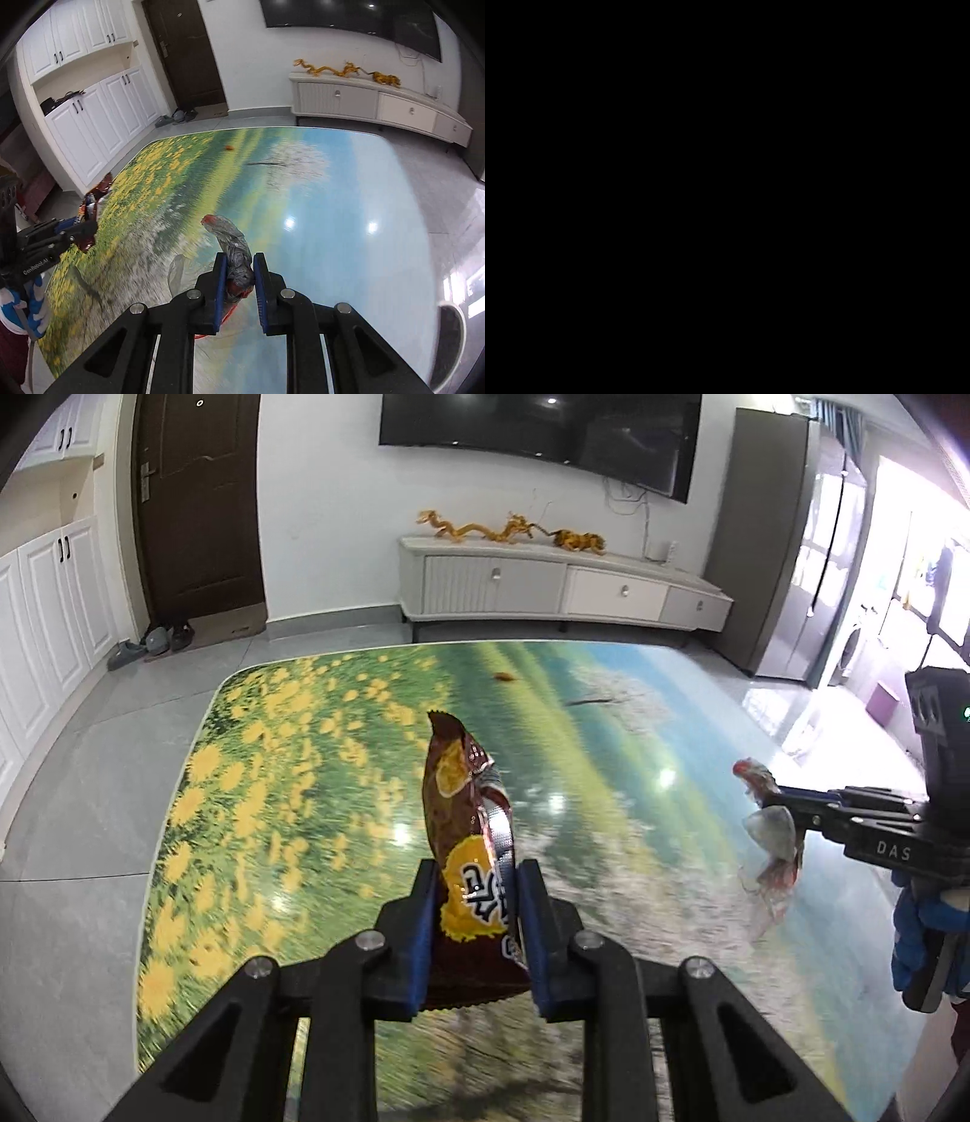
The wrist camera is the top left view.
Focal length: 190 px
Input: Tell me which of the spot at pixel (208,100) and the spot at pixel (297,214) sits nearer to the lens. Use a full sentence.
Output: The nearer to the camera, of the spot at pixel (208,100) and the spot at pixel (297,214), is the spot at pixel (297,214).
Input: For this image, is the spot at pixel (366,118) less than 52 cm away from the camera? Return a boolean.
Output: False
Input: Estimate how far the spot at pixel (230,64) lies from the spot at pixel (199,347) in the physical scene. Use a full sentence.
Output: The direct distance between the spot at pixel (199,347) and the spot at pixel (230,64) works out to 172.1 cm.
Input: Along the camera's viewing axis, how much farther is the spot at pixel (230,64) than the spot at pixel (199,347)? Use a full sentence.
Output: The camera's distance to the spot at pixel (230,64) is greater than its distance to the spot at pixel (199,347) by 107.5 cm.
